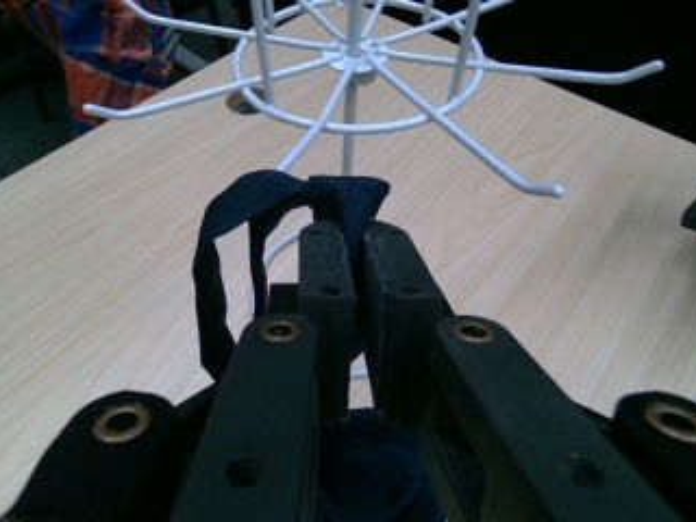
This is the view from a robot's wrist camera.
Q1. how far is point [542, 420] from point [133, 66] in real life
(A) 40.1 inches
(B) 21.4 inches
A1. (A) 40.1 inches

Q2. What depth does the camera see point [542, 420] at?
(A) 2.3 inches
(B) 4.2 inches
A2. (A) 2.3 inches

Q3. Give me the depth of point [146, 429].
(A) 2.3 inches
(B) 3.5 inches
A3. (A) 2.3 inches

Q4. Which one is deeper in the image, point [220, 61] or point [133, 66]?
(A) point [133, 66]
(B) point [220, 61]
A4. (A) point [133, 66]

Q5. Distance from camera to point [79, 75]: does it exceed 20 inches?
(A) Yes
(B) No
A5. (A) Yes

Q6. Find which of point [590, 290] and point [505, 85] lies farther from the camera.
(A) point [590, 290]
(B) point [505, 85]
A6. (B) point [505, 85]

